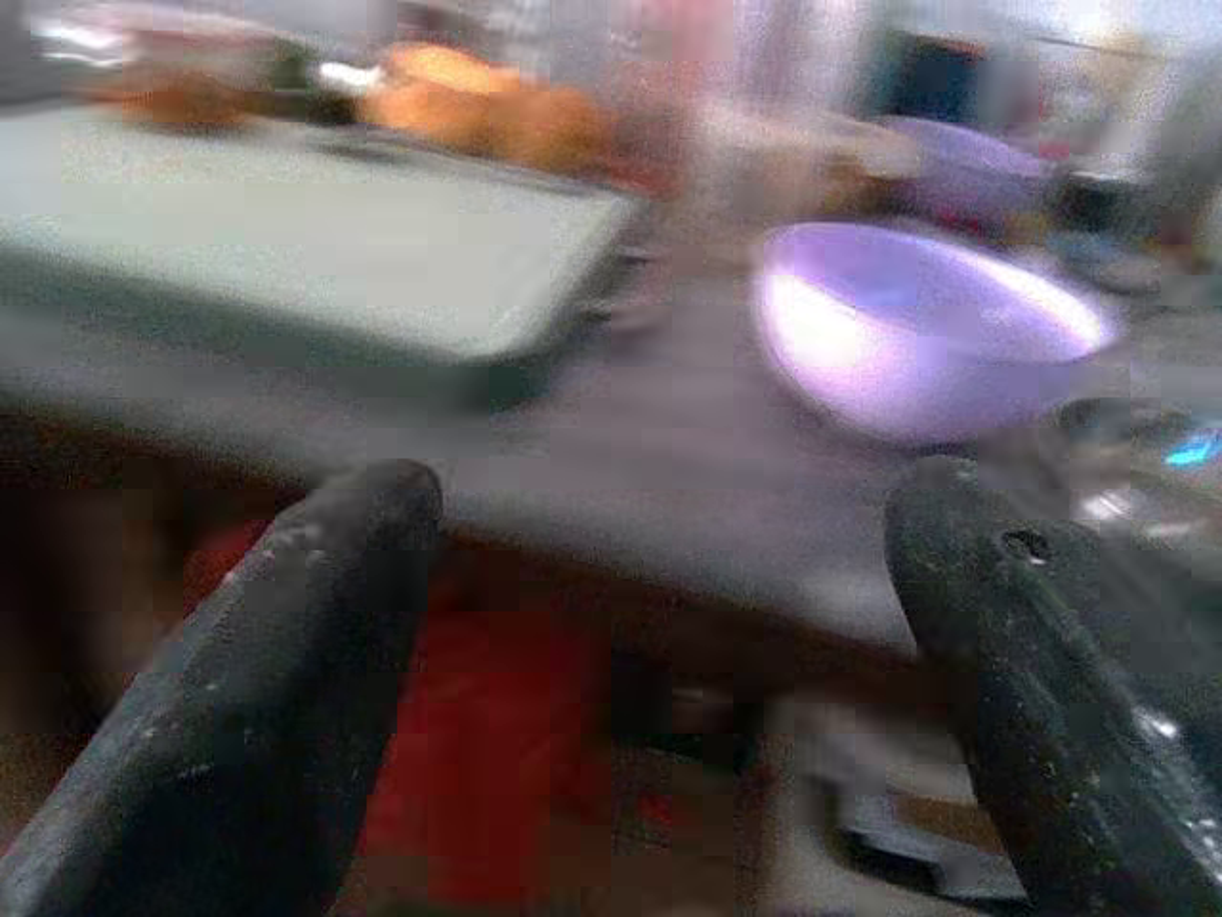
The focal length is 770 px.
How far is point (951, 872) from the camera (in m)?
0.649
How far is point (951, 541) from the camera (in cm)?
8.3
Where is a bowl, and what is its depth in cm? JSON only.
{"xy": [1007, 333], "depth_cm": 31.8}
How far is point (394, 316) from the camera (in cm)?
28.8
